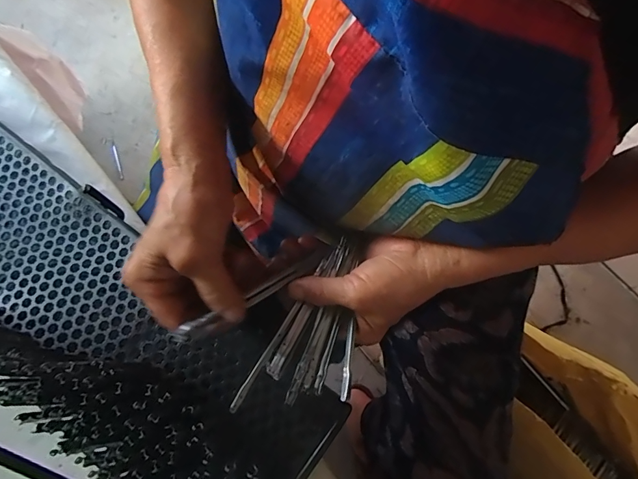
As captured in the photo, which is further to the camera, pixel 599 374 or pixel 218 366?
pixel 599 374

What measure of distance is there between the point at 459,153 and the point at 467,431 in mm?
322

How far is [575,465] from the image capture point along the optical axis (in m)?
0.535

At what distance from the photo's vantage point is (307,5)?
172 mm

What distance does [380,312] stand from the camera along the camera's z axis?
29.3 centimetres

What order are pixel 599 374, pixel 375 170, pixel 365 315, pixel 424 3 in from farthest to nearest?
pixel 599 374 > pixel 365 315 > pixel 375 170 > pixel 424 3

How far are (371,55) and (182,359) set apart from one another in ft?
0.860

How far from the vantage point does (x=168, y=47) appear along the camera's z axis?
10.94 inches

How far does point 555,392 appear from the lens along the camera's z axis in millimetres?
749

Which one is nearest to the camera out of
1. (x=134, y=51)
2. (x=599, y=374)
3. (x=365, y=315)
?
(x=365, y=315)

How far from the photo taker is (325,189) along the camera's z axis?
29.2 centimetres

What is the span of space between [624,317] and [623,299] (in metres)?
0.052

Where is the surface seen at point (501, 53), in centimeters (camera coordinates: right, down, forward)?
(6.8, -6.9, 14.6)

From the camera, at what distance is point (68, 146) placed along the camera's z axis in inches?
18.34

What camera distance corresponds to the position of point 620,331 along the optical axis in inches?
37.65

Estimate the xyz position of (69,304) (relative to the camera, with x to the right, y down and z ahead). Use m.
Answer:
(-0.208, 0.055, 0.328)

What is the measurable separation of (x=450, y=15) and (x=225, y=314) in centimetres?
21.7

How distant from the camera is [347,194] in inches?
11.16

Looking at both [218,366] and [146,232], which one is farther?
[218,366]

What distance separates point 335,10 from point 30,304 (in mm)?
333

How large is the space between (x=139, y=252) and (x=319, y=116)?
5.86 inches

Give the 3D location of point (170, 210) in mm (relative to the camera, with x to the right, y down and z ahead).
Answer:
(-96, -19, 253)
